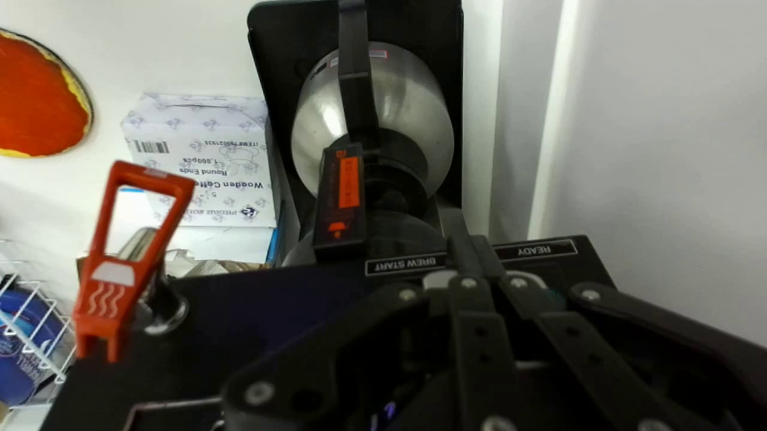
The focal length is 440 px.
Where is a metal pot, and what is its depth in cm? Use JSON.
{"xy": [402, 89], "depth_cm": 41.7}
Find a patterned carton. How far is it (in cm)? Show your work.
Pixel: (204, 161)
Edges: (131, 158), (269, 162)
Apparent size = √((269 − 131)² + (162 − 158)²) = 138 px
Real size ≈ 14.6 cm
Distance = focal length × real size / apparent size = 440 × 14.6 / 138 = 46.6 cm
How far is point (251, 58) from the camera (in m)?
0.476
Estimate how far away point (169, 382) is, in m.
0.161
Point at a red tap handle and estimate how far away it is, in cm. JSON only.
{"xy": [129, 252], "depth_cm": 14.8}
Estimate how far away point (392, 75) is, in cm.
41.9
